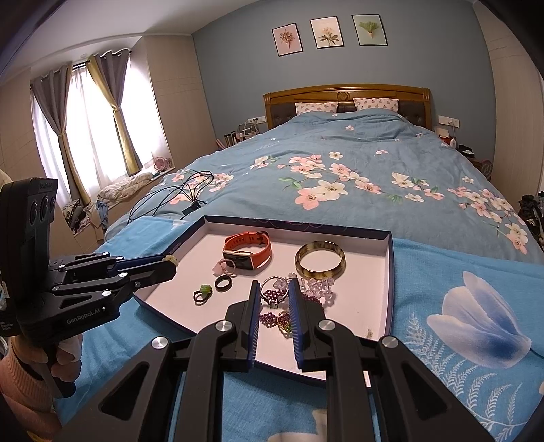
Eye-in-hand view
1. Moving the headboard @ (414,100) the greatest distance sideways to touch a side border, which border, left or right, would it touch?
left
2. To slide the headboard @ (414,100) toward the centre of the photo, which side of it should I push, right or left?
right
